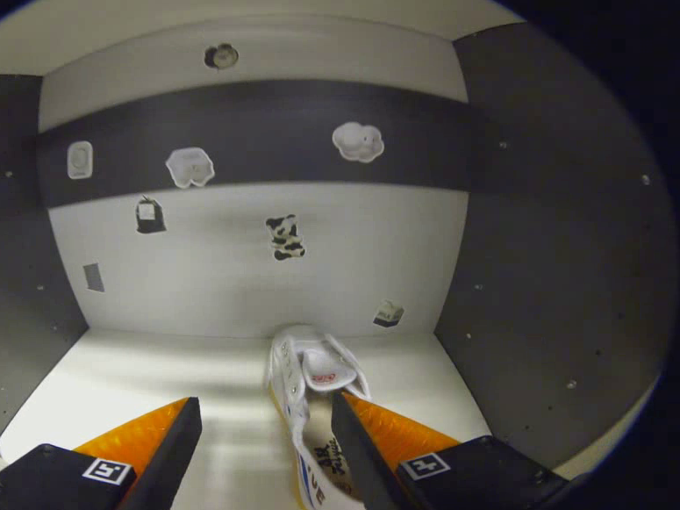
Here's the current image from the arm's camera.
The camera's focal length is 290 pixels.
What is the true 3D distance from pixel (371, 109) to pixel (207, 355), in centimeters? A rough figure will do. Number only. 35
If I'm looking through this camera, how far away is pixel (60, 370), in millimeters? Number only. 177
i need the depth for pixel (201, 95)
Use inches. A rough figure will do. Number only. 8
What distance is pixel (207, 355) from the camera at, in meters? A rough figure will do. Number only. 0.27
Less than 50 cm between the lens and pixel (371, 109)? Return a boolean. true
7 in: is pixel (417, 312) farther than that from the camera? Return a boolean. true
